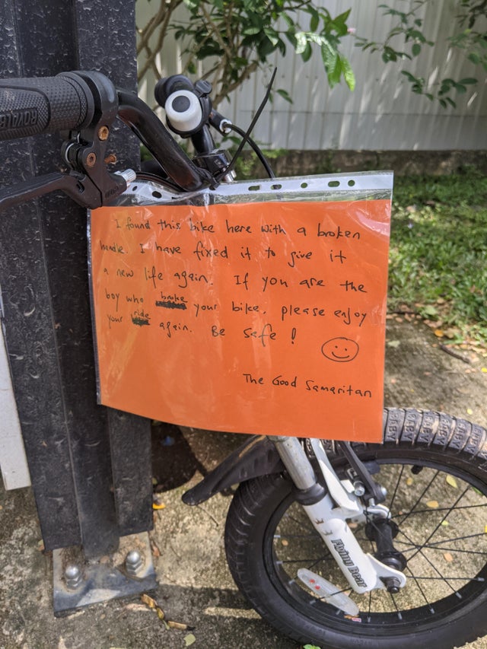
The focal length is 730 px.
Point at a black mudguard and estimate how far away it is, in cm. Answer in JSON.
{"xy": [237, 469], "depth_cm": 83.7}
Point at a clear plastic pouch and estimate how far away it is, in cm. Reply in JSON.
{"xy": [246, 304], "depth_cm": 71.3}
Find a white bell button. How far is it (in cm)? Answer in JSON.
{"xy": [183, 110], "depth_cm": 66.9}
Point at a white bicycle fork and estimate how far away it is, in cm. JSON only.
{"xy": [335, 522], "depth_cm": 83.8}
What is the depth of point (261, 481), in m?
0.84
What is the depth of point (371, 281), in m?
0.67
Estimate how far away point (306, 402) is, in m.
0.73
